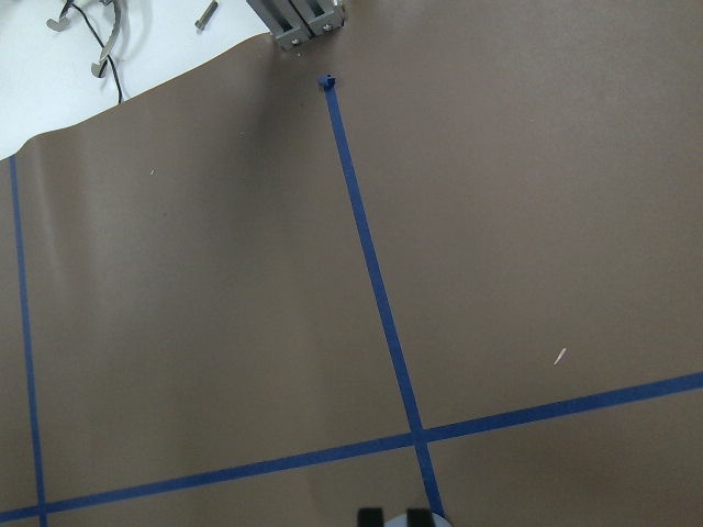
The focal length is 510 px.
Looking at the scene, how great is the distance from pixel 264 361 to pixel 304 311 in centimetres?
6.0

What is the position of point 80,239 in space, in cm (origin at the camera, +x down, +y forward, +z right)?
(-2.4, 55.1, -29.5)

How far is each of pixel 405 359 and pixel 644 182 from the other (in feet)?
0.741

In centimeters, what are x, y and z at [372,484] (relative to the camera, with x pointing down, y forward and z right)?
(18.0, 41.1, 1.6)

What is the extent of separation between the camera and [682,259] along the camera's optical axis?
0.362m

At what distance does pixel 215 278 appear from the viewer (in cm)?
48.8

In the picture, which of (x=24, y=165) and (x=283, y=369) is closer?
(x=283, y=369)

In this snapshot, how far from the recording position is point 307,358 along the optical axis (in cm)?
44.5

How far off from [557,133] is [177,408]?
0.415 meters

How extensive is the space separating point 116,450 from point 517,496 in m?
0.373

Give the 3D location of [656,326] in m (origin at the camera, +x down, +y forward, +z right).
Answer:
(0.046, 0.362, 0.216)

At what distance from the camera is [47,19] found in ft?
2.528

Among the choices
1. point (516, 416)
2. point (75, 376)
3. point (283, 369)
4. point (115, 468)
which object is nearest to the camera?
point (516, 416)

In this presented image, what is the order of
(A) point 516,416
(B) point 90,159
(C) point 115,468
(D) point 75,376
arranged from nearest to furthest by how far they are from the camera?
(A) point 516,416
(C) point 115,468
(D) point 75,376
(B) point 90,159

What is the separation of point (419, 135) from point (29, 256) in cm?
45.4

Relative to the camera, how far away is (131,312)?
514 mm

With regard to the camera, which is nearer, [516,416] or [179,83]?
[516,416]

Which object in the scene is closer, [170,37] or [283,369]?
[283,369]

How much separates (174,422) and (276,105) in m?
0.318

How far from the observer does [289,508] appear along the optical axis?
0.431m

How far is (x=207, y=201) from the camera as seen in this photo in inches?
19.83

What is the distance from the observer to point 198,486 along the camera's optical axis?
1.516 ft

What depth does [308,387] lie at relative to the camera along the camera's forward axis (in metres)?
0.441
